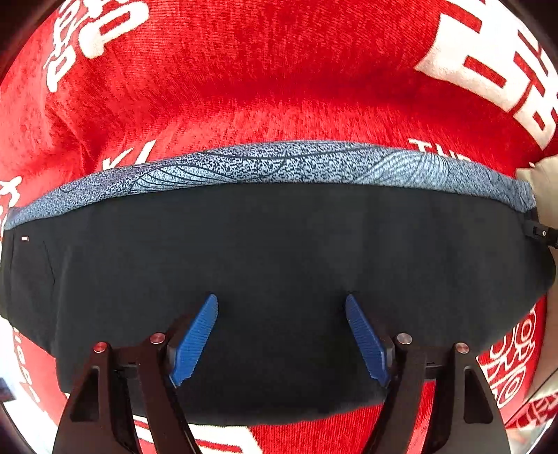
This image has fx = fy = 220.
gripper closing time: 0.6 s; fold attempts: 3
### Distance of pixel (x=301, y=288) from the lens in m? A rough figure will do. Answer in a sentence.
Its depth is about 0.12 m.

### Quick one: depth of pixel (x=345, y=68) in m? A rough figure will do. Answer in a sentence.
I'd say 0.10 m.

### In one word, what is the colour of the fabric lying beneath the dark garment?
Red

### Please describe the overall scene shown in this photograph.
A dark garment with a patterned grey-blue band along its upper edge is spread across a red fabric printed with white characters. Two black gripper fingers with blue pads extend into view from the bottom, and part of another dark gripper is visible at the right edge.

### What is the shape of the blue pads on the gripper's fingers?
The blue pads are elongated, narrow strips with rounded ends.

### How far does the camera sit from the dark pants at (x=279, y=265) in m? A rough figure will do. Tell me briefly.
About 0.12 m.

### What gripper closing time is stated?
The stated gripper closing time is 0.6 s.

